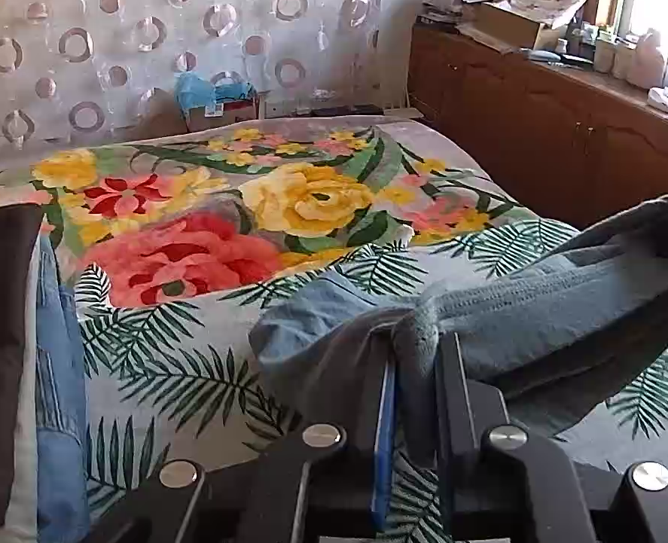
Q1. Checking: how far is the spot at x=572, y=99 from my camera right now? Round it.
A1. 132 cm.

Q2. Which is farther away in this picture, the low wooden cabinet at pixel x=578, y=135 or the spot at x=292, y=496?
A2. The low wooden cabinet at pixel x=578, y=135.

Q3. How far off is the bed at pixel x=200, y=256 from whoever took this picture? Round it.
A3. 84 cm.

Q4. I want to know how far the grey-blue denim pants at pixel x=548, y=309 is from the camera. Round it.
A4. 14 cm.

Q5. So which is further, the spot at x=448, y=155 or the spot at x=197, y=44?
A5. The spot at x=197, y=44.

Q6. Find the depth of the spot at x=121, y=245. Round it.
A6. 85 cm.

